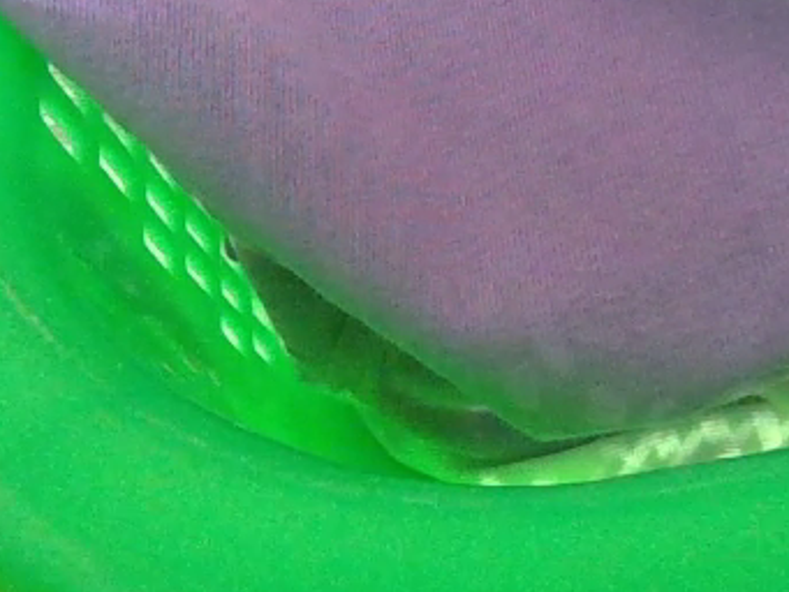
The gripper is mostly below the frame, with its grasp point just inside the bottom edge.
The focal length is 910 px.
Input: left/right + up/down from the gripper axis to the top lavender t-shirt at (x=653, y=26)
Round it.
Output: 0.02 meters to the right; 0.05 meters up.
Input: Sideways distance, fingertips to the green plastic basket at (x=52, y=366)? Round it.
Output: 0.03 meters to the left.
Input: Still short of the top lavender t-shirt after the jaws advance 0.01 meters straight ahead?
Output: Yep.
